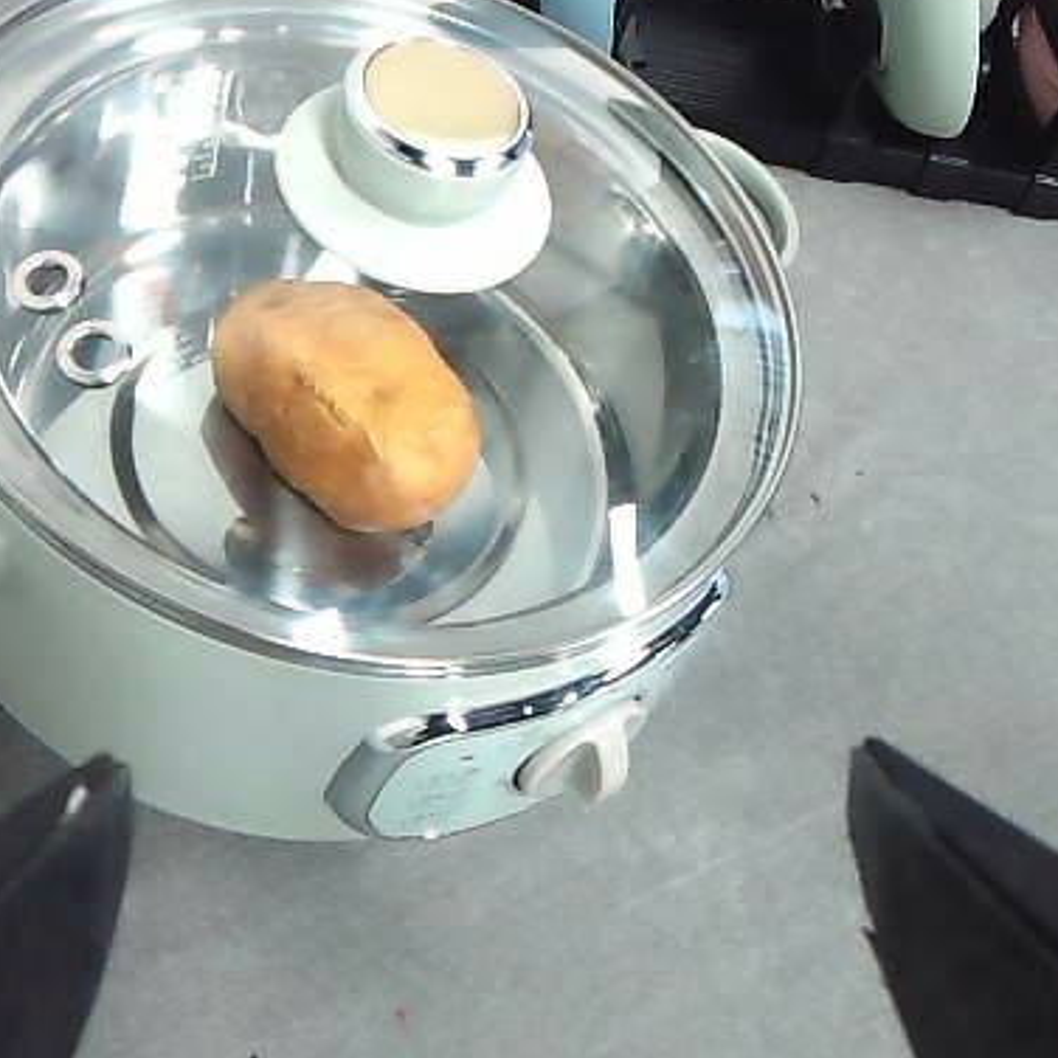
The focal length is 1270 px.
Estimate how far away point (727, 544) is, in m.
0.329
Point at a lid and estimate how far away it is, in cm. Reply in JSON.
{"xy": [94, 167], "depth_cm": 37.8}
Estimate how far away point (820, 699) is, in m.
0.480
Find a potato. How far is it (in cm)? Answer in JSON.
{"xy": [355, 412], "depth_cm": 36.7}
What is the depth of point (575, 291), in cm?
45.0
